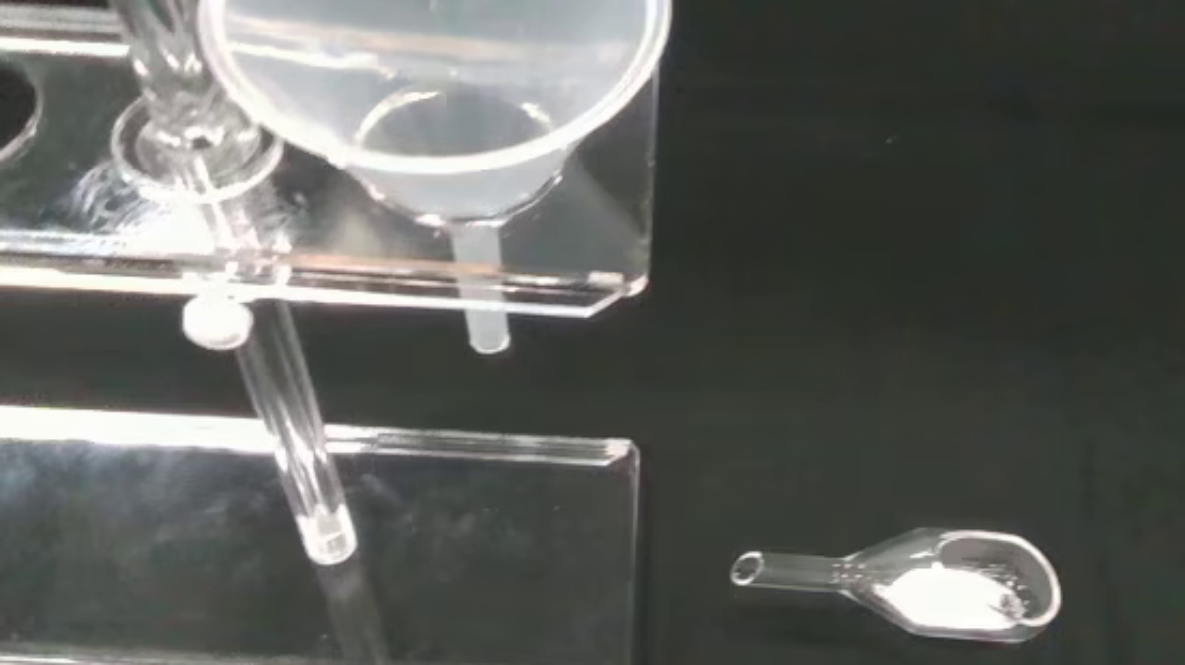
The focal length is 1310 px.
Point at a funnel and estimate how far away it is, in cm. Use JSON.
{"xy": [436, 43], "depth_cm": 28.7}
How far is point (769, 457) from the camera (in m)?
0.47
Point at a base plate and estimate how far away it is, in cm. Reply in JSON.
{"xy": [155, 569], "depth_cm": 42.0}
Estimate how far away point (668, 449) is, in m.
0.46
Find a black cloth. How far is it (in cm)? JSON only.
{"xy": [1014, 260], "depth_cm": 52.9}
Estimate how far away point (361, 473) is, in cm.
44.7
